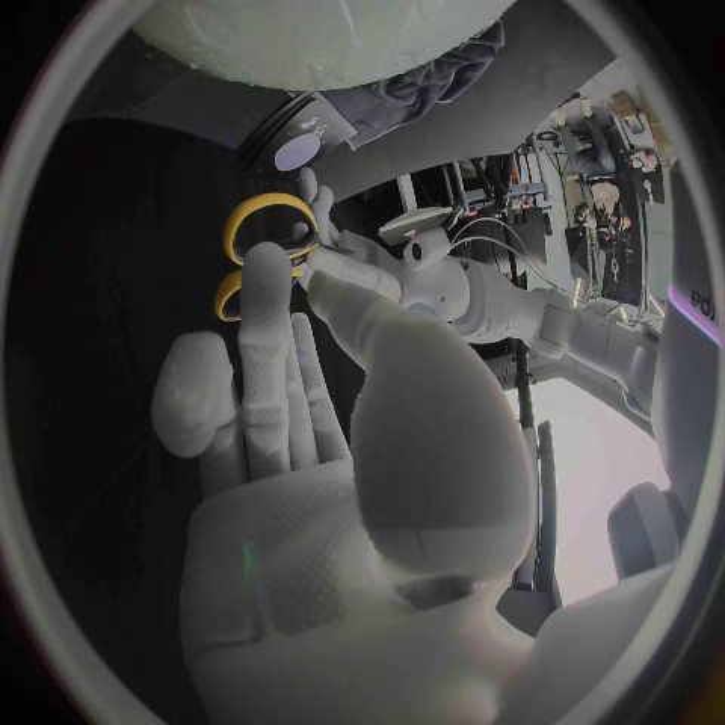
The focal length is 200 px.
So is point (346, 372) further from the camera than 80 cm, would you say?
Yes.

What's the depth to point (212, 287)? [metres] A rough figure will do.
Roughly 0.46 m from the viewpoint.

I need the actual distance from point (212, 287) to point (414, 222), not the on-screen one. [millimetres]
My estimate is 1476 mm.

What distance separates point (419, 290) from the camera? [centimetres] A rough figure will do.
Around 25 cm.

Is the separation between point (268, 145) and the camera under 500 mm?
Yes.

